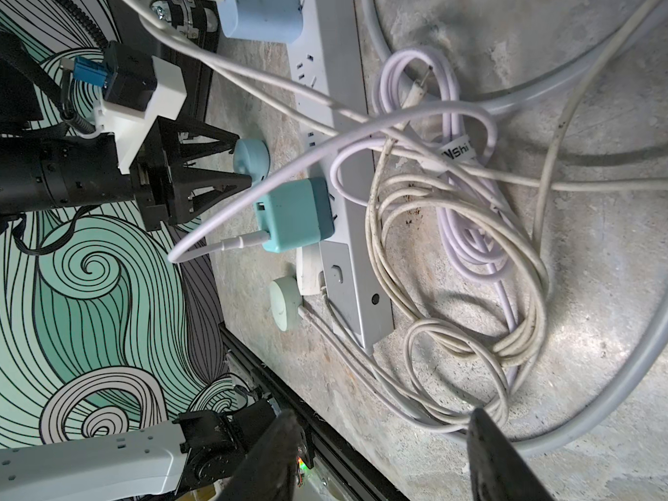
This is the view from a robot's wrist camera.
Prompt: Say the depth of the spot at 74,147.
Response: 12.0 in.

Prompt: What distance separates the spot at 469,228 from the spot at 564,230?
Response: 1.6 in.

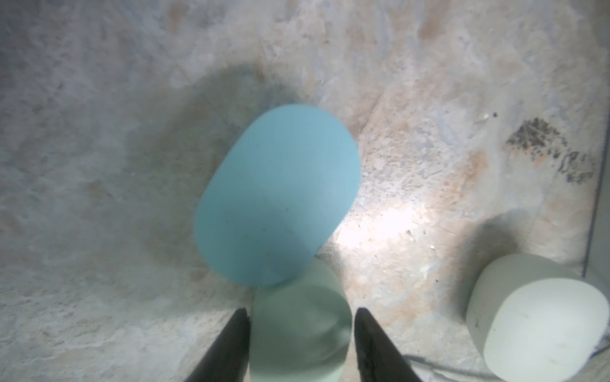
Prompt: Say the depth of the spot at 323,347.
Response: 3.2 in.

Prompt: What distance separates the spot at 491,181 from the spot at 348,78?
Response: 3.3 in.

